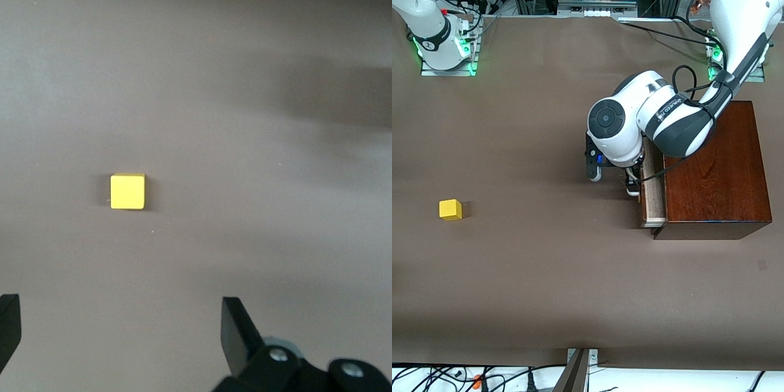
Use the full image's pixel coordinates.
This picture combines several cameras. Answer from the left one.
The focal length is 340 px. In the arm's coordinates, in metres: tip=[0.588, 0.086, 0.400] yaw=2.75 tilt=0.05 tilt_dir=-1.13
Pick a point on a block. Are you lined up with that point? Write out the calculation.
Block: pixel (128, 192)
Spot straight below the gripper: (148, 196)
Gap right in the image ≈ -0.028 m
Gap up in the image ≈ 0.012 m
Image right, in the arm's axes = (cos(yaw), sin(yaw)) = (cos(2.75), sin(2.75)) = (-0.924, 0.382)
Image up, in the arm's axes = (-sin(yaw), cos(yaw)) = (-0.382, -0.924)
Move = gap right × image right + gap up × image up = -0.028 × (-0.924, 0.382) + 0.012 × (-0.382, -0.924) = (0.021, -0.022) m
Target = tip + move = (0.588, 0.086) + (0.021, -0.022) = (0.609, 0.064) m
Distance to move = √(0.021² + (-0.022)²) = 0.030 m
Lined up (within 0.02 m)? 0.030 ≥ 0.02, so no
